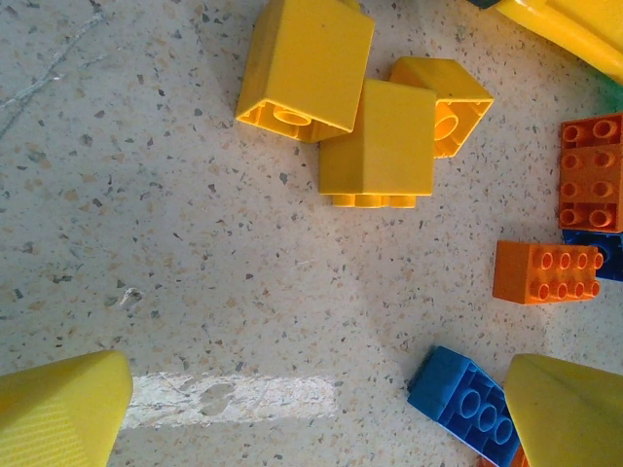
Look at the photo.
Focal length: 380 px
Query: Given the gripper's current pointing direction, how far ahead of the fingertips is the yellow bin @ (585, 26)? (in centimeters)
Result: The yellow bin @ (585, 26): 12.3 centimeters.
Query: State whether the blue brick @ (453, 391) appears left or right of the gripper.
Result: Right, that's it.
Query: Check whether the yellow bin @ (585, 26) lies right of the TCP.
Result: Yes
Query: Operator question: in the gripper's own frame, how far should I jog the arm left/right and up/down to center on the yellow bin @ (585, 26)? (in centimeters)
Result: Move the gripper 11.7 centimeters right and 7.9 centimeters up.
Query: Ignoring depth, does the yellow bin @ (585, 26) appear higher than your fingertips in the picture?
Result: Yes.
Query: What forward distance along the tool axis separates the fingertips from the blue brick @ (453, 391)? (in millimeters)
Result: 50 millimeters along the approach axis.
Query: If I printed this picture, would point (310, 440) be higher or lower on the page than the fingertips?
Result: In the picture, point (310, 440) appears lower than the fingertips.
